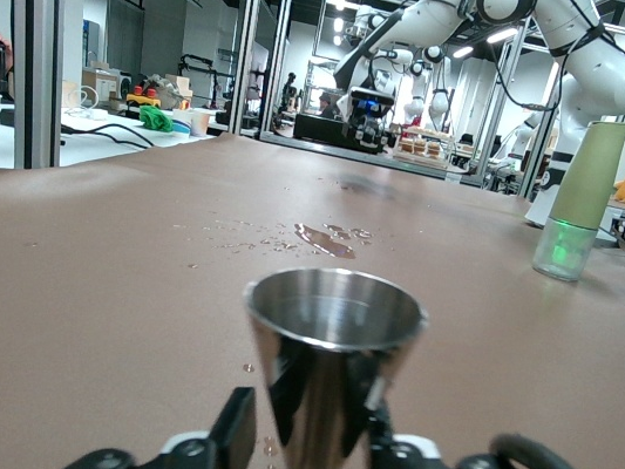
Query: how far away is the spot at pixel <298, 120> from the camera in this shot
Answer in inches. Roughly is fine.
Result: 94 in
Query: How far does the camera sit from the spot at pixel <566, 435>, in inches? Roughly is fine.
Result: 11 in
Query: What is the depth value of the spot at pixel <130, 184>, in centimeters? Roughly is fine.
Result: 71 cm
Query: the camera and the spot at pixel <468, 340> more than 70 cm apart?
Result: no
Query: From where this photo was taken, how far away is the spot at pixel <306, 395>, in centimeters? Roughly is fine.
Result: 12 cm
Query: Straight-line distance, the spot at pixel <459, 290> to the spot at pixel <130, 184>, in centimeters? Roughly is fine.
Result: 51 cm
